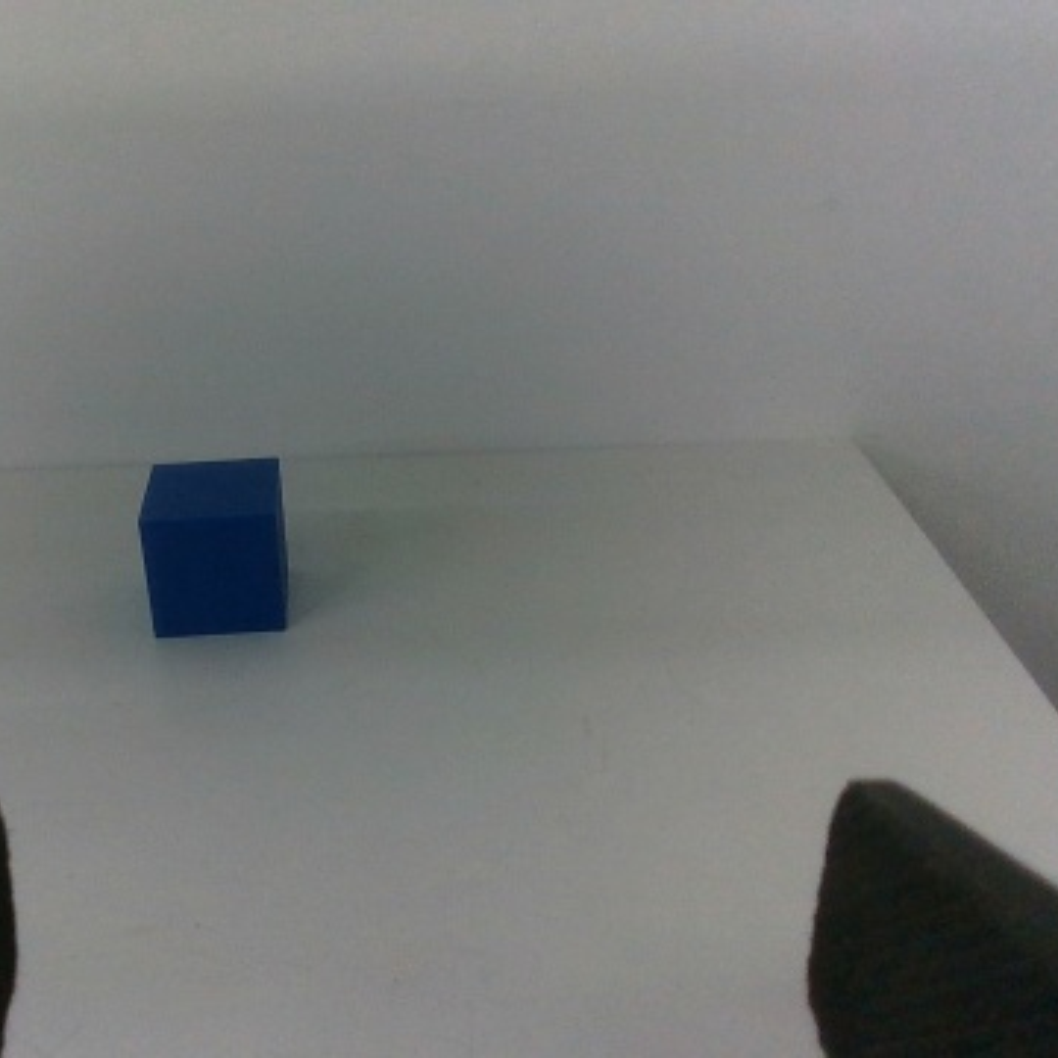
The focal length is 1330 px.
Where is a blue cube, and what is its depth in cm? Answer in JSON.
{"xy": [213, 548], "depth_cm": 49.0}
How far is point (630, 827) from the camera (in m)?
0.41
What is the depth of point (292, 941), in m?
0.37
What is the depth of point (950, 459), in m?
0.66
